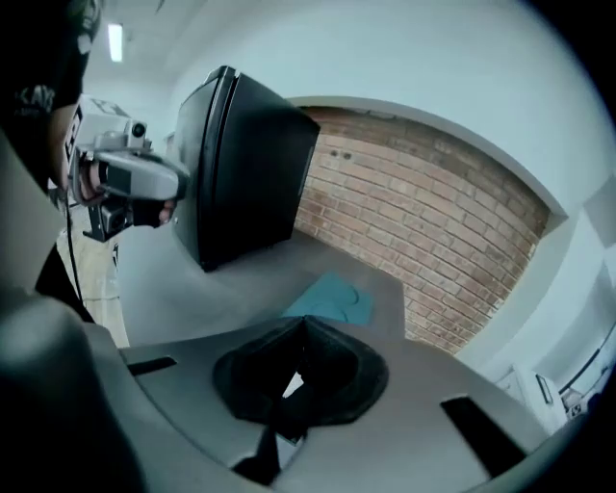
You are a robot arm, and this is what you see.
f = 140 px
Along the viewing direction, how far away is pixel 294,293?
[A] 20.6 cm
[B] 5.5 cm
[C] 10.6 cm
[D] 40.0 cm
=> D
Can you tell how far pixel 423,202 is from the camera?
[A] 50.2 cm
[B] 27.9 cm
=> A
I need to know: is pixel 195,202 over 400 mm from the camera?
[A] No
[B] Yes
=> A
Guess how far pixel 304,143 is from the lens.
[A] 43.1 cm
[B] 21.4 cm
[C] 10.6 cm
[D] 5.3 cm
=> A
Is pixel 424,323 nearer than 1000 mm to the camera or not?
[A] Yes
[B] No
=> A
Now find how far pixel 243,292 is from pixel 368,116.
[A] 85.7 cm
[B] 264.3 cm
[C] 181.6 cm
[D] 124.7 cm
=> A
